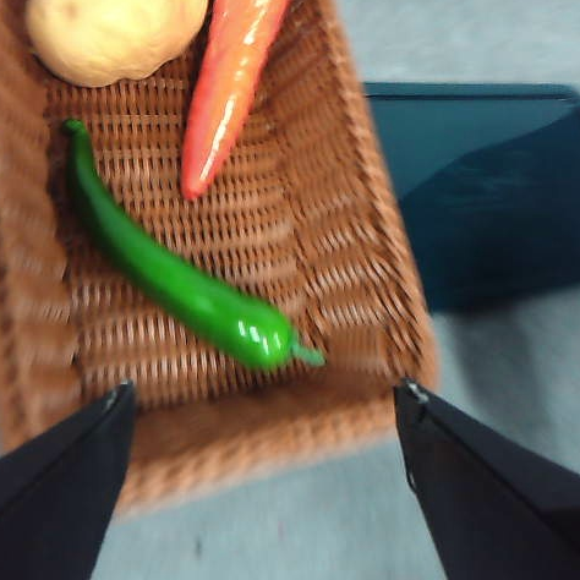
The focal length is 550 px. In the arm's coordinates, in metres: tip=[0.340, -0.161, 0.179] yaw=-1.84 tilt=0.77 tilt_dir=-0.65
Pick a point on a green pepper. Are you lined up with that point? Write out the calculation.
Green pepper: pixel (179, 288)
Where the gripper would land if lowered vertically: (176, 439)
Offset right in the picture ≈ -0.002 m
Offset up in the picture ≈ 0.070 m
Picture right, in the arm's axes = (cos(yaw), sin(yaw)) = (cos(-1.84), sin(-1.84)) = (-0.266, -0.964)
Picture up, in the arm's axes = (-sin(yaw), cos(yaw)) = (0.964, -0.266)
Move = offset right · picture right + offset up · picture up = -0.002 · (-0.266, -0.964) + 0.070 · (0.964, -0.266) = (0.068, -0.017) m
New position = tip + move = (0.340, -0.161) + (0.068, -0.017) = (0.408, -0.178) m
Distance to move = √(0.068² + (-0.017)²) = 0.070 m
Lined up (within 0.02 m)? 0.070 ≥ 0.02, so no
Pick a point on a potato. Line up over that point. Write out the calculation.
Potato: pixel (114, 33)
Where the gripper would land if lowered vertically: (176, 439)
Offset right in the picture ≈ -0.043 m
Offset up in the picture ≈ 0.189 m
Picture right, in the arm's axes = (cos(yaw), sin(yaw)) = (cos(-1.84), sin(-1.84)) = (-0.266, -0.964)
Picture up, in the arm's axes = (-sin(yaw), cos(yaw)) = (0.964, -0.266)
Move = offset right · picture right + offset up · picture up = -0.043 · (-0.266, -0.964) + 0.189 · (0.964, -0.266) = (0.194, -0.009) m
New position = tip + move = (0.340, -0.161) + (0.194, -0.009) = (0.534, -0.170) m
Distance to move = √(0.194² + (-0.009)²) = 0.194 m
Lined up before the move (within 0.02 m)? 0.194 ≥ 0.02, so no
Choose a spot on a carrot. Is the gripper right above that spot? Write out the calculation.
Carrot: pixel (230, 85)
Where the gripper would land if lowered vertically: (176, 439)
Offset right in the picture ≈ 0.018 m
Offset up in the picture ≈ 0.183 m
Picture right, in the arm's axes = (cos(yaw), sin(yaw)) = (cos(-1.84), sin(-1.84)) = (-0.266, -0.964)
Picture up, in the arm's axes = (-sin(yaw), cos(yaw)) = (0.964, -0.266)
Move = offset right · picture right + offset up · picture up = 0.018 · (-0.266, -0.964) + 0.183 · (0.964, -0.266) = (0.172, -0.066) m
New position = tip + move = (0.340, -0.161) + (0.172, -0.066) = (0.512, -0.227) m
Distance to move = √(0.172² + (-0.066)²) = 0.184 m
Lined up (within 0.02 m)? 0.184 ≥ 0.02, so no
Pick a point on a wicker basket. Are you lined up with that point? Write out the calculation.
Wicker basket: pixel (368, 255)
Where the gripper would land if lowered vertically: (176, 439)
Offset right in the picture ≈ 0.095 m
Offset up in the picture ≈ 0.096 m
Picture right, in the arm's axes = (cos(yaw), sin(yaw)) = (cos(-1.84), sin(-1.84)) = (-0.266, -0.964)
Picture up, in the arm's axes = (-sin(yaw), cos(yaw)) = (0.964, -0.266)
Move = offset right · picture right + offset up · picture up = 0.095 · (-0.266, -0.964) + 0.096 · (0.964, -0.266) = (0.067, -0.117) m
New position = tip + move = (0.340, -0.161) + (0.067, -0.117) = (0.407, -0.278) m
Distance to move = √(0.067² + (-0.117)²) = 0.135 m
Lined up (within 0.02 m)? 0.135 ≥ 0.02, so no
